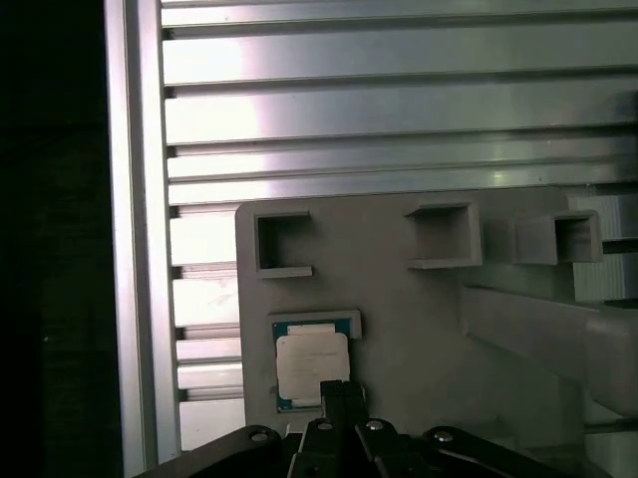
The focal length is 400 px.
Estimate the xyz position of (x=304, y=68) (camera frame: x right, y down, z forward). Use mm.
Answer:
(-8, -117, 263)

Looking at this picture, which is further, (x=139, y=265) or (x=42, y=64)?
(x=42, y=64)

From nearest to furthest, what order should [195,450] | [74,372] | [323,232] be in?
[195,450] → [323,232] → [74,372]

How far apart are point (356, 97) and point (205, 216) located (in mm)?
128

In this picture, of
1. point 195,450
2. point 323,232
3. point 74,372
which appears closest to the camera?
point 195,450

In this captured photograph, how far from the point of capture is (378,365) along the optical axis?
0.826 ft

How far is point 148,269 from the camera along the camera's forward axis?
0.258 meters

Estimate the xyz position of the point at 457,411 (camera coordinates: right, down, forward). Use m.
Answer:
(0.090, 0.108, 0.252)

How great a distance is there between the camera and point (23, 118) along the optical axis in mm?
1082

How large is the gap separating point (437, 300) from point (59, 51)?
1292 mm

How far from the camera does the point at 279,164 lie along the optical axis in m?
0.262

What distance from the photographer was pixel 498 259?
0.840ft

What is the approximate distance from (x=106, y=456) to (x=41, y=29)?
3.924 ft

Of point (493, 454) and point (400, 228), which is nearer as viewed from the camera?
point (493, 454)

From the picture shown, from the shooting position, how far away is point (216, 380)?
256 millimetres

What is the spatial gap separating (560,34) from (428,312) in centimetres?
21.0

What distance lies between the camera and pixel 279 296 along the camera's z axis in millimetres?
252

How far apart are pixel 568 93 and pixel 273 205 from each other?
0.214 meters

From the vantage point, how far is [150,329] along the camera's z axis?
0.845ft

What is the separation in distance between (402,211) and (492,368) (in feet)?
0.385

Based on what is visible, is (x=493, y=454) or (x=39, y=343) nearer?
(x=493, y=454)

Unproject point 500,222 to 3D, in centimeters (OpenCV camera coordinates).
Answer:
(12.0, -1.3, 25.7)

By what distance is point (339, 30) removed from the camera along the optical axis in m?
0.266
